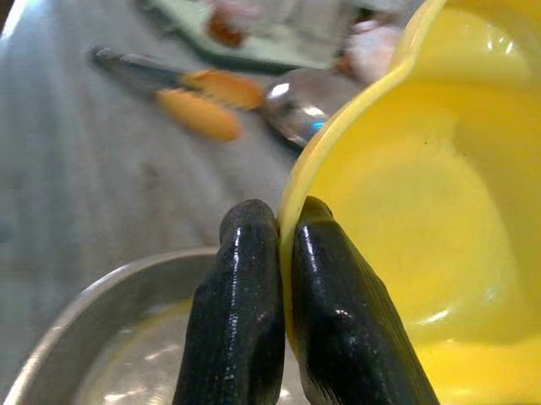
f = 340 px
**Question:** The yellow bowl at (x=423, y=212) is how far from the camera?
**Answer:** 13.3 centimetres

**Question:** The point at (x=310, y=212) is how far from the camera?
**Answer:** 7.9 centimetres

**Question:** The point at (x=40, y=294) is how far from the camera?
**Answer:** 16.5 centimetres

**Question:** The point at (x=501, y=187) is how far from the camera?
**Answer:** 14.1 centimetres

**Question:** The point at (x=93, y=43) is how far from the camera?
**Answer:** 39.5 centimetres

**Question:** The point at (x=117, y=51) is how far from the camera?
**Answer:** 39.7 centimetres

